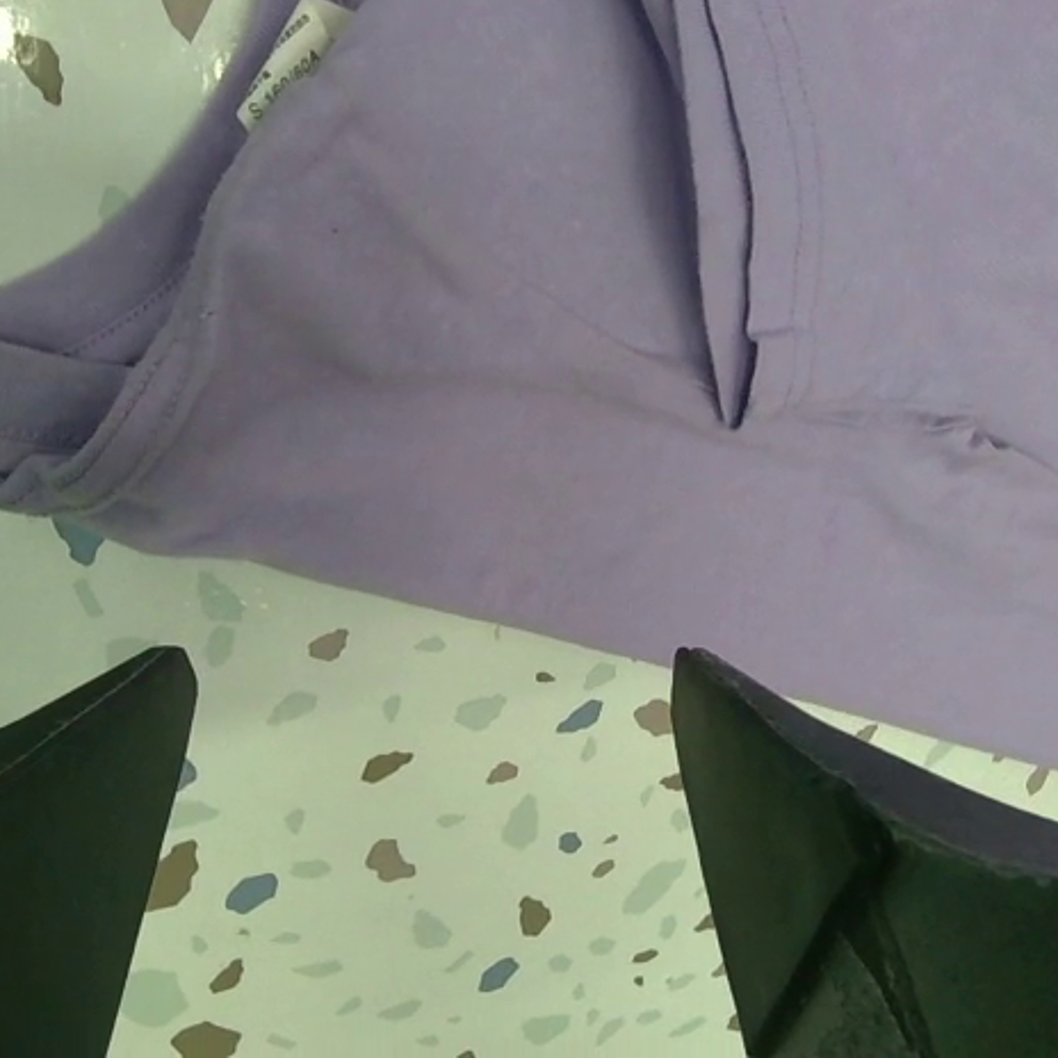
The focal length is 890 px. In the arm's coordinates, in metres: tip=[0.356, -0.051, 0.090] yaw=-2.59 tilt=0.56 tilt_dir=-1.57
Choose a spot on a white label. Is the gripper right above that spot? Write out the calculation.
White label: at (318, 19)
Spot straight below the gripper: (336, 503)
Offset right in the image ≈ 0.000 m
Offset up in the image ≈ 0.105 m
Image right, in the arm's axes = (cos(yaw), sin(yaw)) = (cos(-2.59), sin(-2.59)) = (-0.852, -0.524)
Image up, in the arm's axes = (-sin(yaw), cos(yaw)) = (0.524, -0.852)
Move = offset right × image right + offset up × image up = 0.000 × (-0.852, -0.524) + 0.105 × (0.524, -0.852) = (0.055, -0.089) m
Goal = tip + move = (0.356, -0.051) + (0.055, -0.089) = (0.411, -0.140) m
Length of the move = √(0.055² + (-0.089)²) = 0.105 m
Lined up (within 0.02 m)? 0.105 ≥ 0.02, so no
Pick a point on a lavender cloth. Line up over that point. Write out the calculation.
Lavender cloth: at (641, 311)
Spot straight below the gripper: (336, 503)
Offset right in the image ≈ 0.081 m
Offset up in the image ≈ 0.044 m
Image right, in the arm's axes = (cos(yaw), sin(yaw)) = (cos(-2.59), sin(-2.59)) = (-0.852, -0.524)
Image up, in the arm's axes = (-sin(yaw), cos(yaw)) = (0.524, -0.852)
Move = offset right × image right + offset up × image up = 0.081 × (-0.852, -0.524) + 0.044 × (0.524, -0.852) = (-0.046, -0.080) m
Goal = tip + move = (0.356, -0.051) + (-0.046, -0.080) = (0.310, -0.131) m
Length of the move = √((-0.046)² + (-0.080)²) = 0.092 m
Already lined up (within 0.02 m)? 0.092 ≥ 0.02, so no
